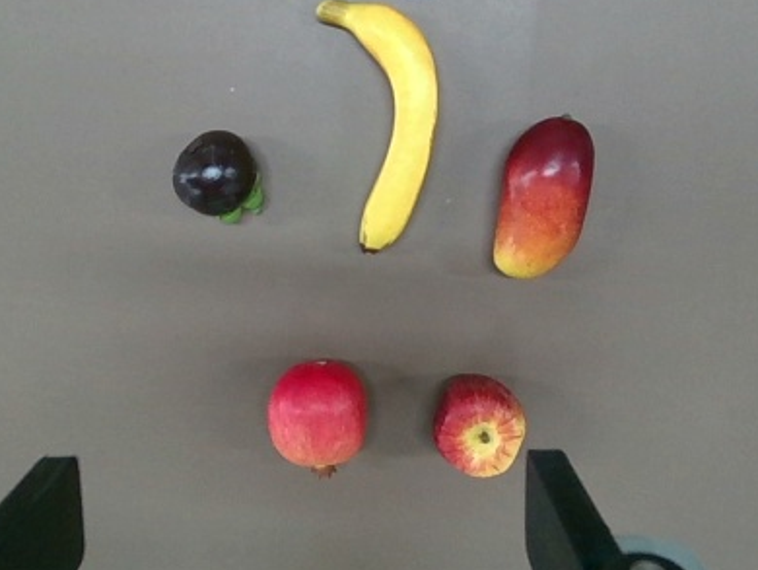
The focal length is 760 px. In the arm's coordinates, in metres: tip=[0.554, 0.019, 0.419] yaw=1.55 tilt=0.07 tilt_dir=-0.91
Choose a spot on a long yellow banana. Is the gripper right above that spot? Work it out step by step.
Long yellow banana: at (381, 30)
Where the gripper would land: (370, 198)
Offset right in the picture ≈ 0.010 m
Offset up in the picture ≈ 0.123 m
Picture right, in the arm's axes = (cos(yaw), sin(yaw)) = (cos(1.55), sin(1.55)) = (0.021, 1.000)
Picture up, in the arm's axes = (-sin(yaw), cos(yaw)) = (-1.000, 0.021)
Move = offset right × picture right + offset up × picture up = 0.010 × (0.021, 1.000) + 0.123 × (-1.000, 0.021) = (-0.123, 0.013) m
New position = tip + move = (0.554, 0.019) + (-0.123, 0.013) = (0.431, 0.032) m
Length of the move = √((-0.123)² + 0.013²) = 0.124 m
Lined up (within 0.02 m)? 0.124 ≥ 0.02, so no
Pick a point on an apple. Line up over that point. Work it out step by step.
Apple: at (481, 421)
Where the gripper would land: (370, 198)
Offset right in the picture ≈ 0.080 m
Offset up in the picture ≈ -0.160 m
Picture right, in the arm's axes = (cos(yaw), sin(yaw)) = (cos(1.55), sin(1.55)) = (0.021, 1.000)
Picture up, in the arm's axes = (-sin(yaw), cos(yaw)) = (-1.000, 0.021)
Move = offset right × picture right + offset up × picture up = 0.080 × (0.021, 1.000) + (-0.160) × (-1.000, 0.021) = (0.162, 0.077) m
New position = tip + move = (0.554, 0.019) + (0.162, 0.077) = (0.716, 0.096) m
Length of the move = √(0.162² + 0.077²) = 0.179 m
Already lined up (within 0.02 m)? 0.179 ≥ 0.02, so no
